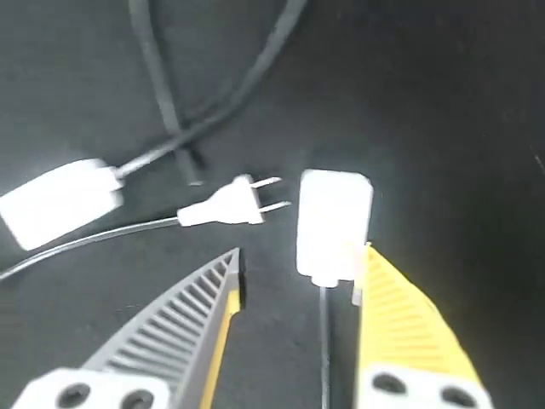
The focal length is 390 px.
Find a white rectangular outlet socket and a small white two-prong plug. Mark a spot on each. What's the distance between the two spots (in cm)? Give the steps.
White rectangular outlet socket: pixel (334, 223), depth ≈ 17.4 cm
Small white two-prong plug: pixel (232, 205), depth ≈ 18.6 cm
Offset in the image plane ≈ 4.8 cm
Depth offset = 18.6 - 17.4 = 1.2 cm
Straight-line distance = √(offset in the image plane² + depth offset²) = √(4.8² + 1.2²) = 4.9 cm
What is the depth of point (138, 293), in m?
0.215
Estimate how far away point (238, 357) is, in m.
0.217
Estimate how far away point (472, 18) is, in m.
0.170
